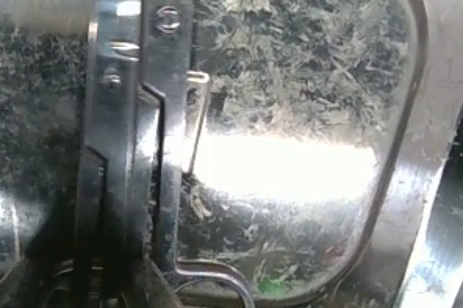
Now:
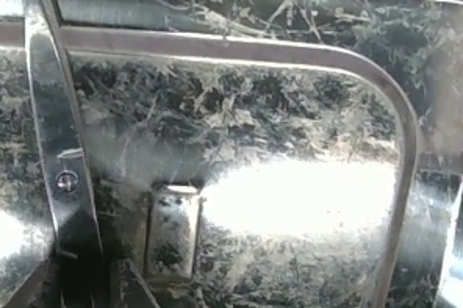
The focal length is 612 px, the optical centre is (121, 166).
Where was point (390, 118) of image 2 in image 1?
[406, 18]
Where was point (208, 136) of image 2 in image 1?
[223, 20]
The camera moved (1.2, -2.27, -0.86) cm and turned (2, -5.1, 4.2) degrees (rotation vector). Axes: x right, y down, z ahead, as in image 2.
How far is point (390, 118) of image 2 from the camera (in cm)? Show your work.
Match in image 1: (406, 18)
Lens distortion: small
Without the rotation = (406, 18) rotated by (-2, 5.1, -4.2) degrees = (461, 11)
Parallax in y = 11 - 118 = -107 px
Pixels from centre = 11 - 166 = -155 px
Depth = (focal length × move down - pixels from centre × move ahead) / parallax = (612 × (-2.27) - (-155) × (-0.86)) / (-107) = (-1389.24 - 133.3) / (-107) = -1522.54 / (-107) = 14.2 cm
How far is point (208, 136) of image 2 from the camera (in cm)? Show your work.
Match in image 1: (223, 20)
Lens distortion: small
Without the rotation = (223, 20) rotated by (-2, 5.1, -4.2) degrees = (268, 31)
Parallax in y = 31 - 136 = -105 px
Pixels from centre = 31 - 166 = -135 px
Depth = (focal length × move down - pixels from centre × move ahead) / parallax = (612 × (-2.27) - (-135) × (-0.86)) / (-105) = (-1389.24 - 116.1) / (-105) = -1505.34 / (-105) = 14.3 cm
